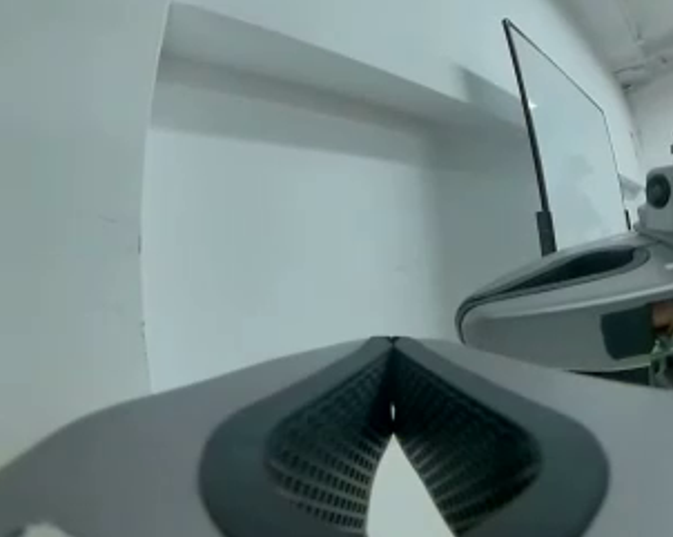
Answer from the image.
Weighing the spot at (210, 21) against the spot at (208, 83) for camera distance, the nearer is the spot at (210, 21).
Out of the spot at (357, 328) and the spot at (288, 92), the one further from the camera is the spot at (357, 328).
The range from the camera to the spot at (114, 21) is 33.6 cm.
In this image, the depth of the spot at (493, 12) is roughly 102.7 cm.
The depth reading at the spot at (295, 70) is 63.8 cm.
